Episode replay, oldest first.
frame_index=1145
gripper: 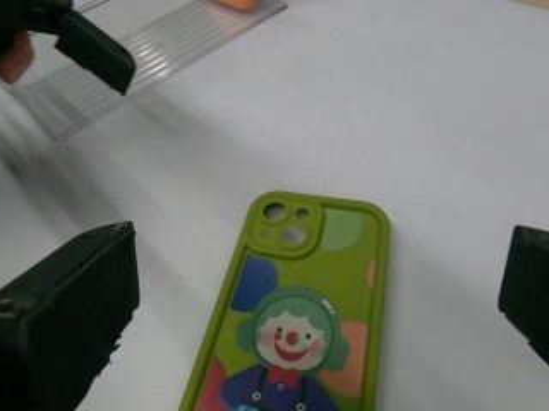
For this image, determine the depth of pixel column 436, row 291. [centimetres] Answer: About 17.7 cm
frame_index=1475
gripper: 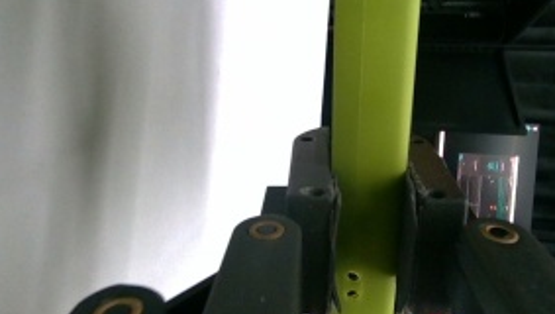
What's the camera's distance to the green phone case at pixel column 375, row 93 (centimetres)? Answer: About 7.7 cm
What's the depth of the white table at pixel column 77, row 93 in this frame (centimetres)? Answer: About 12.9 cm
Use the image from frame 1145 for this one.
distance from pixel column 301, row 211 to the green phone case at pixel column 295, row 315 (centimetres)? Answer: About 5.9 cm
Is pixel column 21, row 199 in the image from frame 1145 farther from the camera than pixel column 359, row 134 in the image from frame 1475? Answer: Yes
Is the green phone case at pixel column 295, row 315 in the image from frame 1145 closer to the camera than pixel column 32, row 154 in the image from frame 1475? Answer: No
